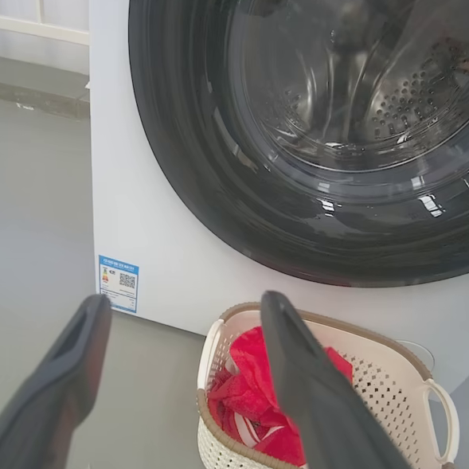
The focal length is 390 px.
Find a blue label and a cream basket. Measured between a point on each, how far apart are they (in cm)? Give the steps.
Blue label: at (118, 283), depth: about 62.4 cm
Cream basket: at (384, 392), depth: about 59.4 cm
Gap across the image: about 44.8 cm
Depth gap = 62.4 - 59.4 = 3.0 cm
Total distance = sqrt(gap across the image^2 + depth gap^2) = sqrt(44.8^2 + 3.0^2) = 44.9 cm
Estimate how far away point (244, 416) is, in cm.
52.6
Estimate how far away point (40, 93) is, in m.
1.125
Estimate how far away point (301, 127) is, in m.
0.462
